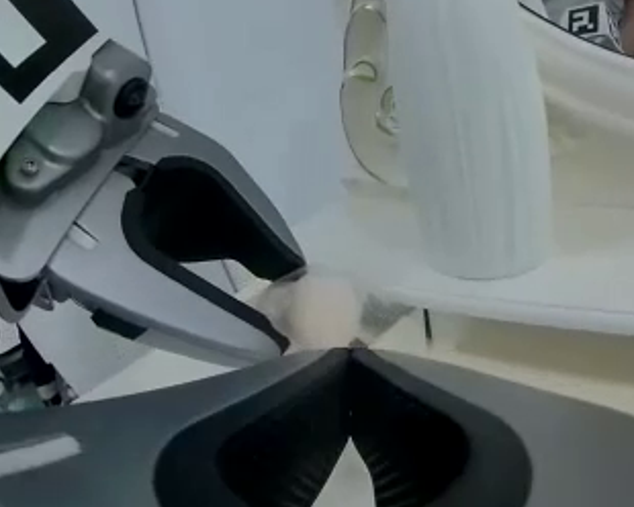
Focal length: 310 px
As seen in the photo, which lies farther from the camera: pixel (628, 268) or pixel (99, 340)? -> Pixel (99, 340).
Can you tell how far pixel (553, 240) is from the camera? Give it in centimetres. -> 17.3 cm.
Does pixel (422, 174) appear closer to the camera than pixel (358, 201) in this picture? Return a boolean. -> True
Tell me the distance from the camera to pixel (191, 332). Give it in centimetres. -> 11.1 cm.
